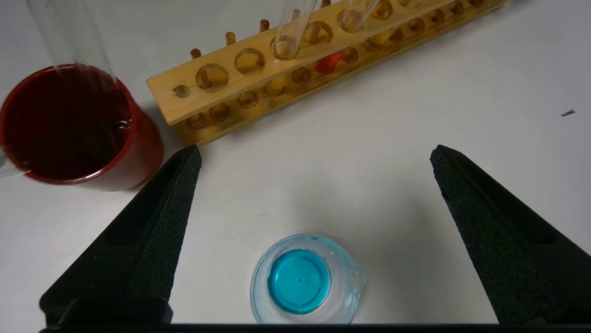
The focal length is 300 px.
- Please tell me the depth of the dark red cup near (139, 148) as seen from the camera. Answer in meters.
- The dark red cup near (139, 148) has a depth from the camera of 0.210 meters.
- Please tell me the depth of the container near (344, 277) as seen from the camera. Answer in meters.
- The container near (344, 277) has a depth from the camera of 0.280 meters.
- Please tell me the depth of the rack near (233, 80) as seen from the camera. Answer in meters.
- The rack near (233, 80) has a depth from the camera of 0.213 meters.
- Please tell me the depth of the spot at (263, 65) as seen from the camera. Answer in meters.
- The spot at (263, 65) has a depth from the camera of 0.221 meters.
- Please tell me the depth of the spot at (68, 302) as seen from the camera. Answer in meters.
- The spot at (68, 302) has a depth from the camera of 0.061 meters.
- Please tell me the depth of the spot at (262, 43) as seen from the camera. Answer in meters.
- The spot at (262, 43) has a depth from the camera of 0.221 meters.
